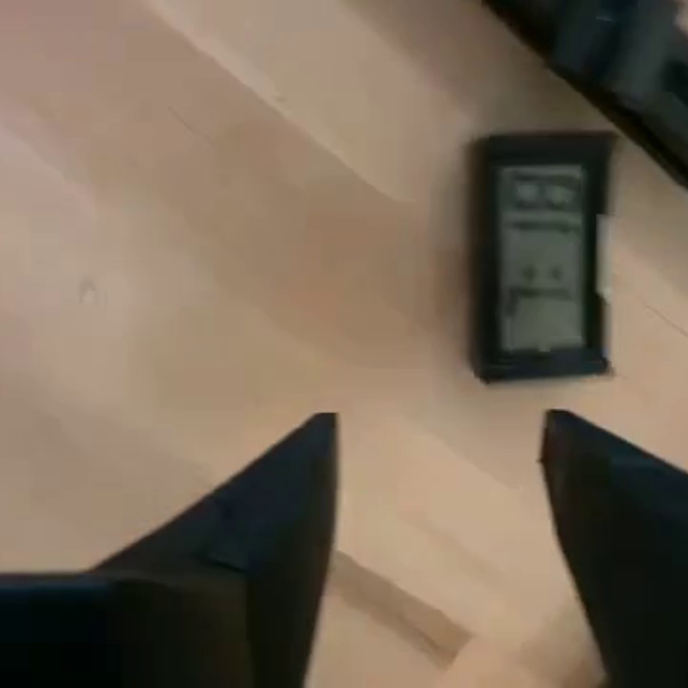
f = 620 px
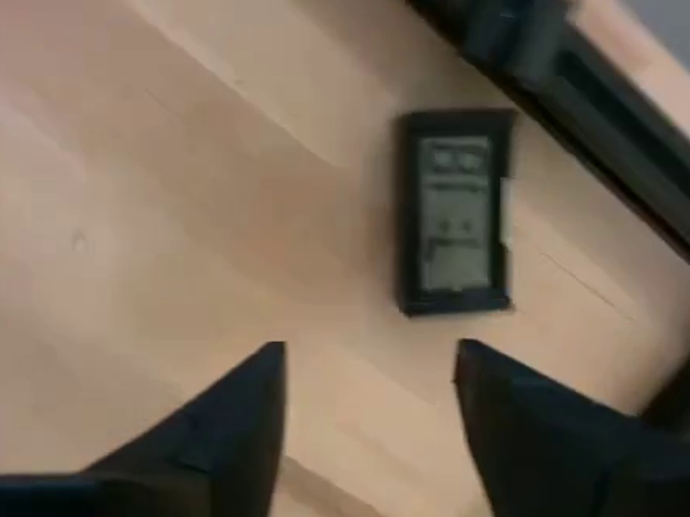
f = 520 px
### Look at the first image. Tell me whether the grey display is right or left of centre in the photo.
Right

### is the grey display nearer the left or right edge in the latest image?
Right

